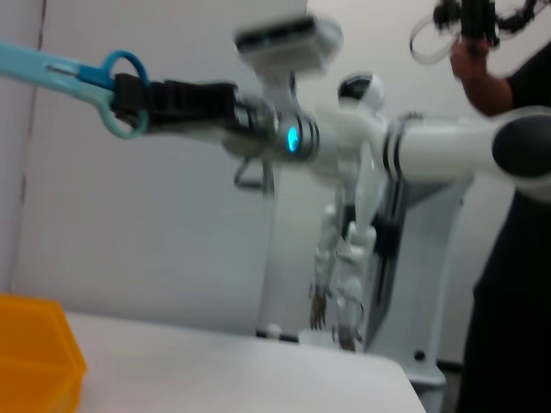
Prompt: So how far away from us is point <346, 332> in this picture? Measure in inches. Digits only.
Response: 75.2

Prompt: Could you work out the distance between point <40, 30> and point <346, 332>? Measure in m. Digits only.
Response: 1.458

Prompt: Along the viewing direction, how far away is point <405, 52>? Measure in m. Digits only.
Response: 2.703

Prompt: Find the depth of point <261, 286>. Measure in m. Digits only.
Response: 0.841

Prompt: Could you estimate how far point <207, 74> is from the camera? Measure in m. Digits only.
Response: 0.811

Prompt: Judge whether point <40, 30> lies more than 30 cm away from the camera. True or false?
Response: true

